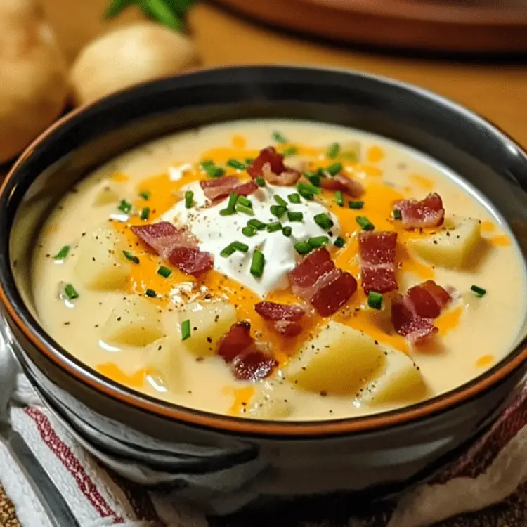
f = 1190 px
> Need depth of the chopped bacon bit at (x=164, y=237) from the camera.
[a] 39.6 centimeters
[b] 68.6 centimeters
[a] 39.6 centimeters
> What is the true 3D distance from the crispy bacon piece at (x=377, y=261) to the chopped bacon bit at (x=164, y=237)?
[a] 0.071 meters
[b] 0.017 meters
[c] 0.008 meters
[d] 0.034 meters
[a] 0.071 meters
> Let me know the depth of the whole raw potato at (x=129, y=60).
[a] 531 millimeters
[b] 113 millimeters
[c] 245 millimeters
[a] 531 millimeters
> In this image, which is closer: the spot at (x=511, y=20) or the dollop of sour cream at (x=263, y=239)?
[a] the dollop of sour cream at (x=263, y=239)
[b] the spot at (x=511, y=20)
[a] the dollop of sour cream at (x=263, y=239)
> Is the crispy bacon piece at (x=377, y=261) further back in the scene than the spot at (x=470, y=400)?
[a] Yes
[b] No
[a] Yes
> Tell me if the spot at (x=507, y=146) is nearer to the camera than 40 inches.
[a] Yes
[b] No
[a] Yes
